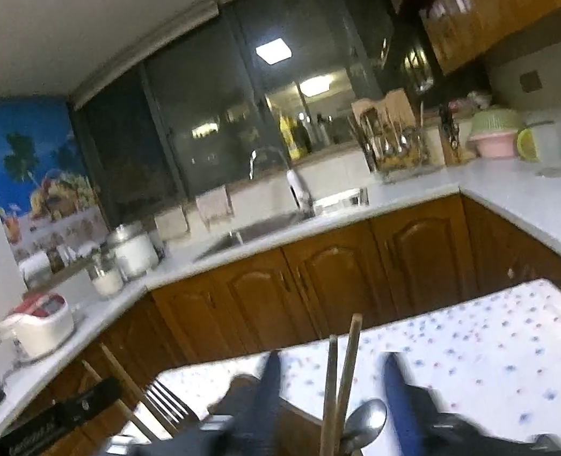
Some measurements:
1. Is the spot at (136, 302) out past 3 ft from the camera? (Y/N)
Y
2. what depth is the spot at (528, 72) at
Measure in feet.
about 3.4 ft
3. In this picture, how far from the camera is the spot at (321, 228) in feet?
about 4.0 ft
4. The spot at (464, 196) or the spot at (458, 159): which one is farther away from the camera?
the spot at (458, 159)
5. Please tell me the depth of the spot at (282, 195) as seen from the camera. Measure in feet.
about 5.8 ft
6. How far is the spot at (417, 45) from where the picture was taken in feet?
about 5.1 ft
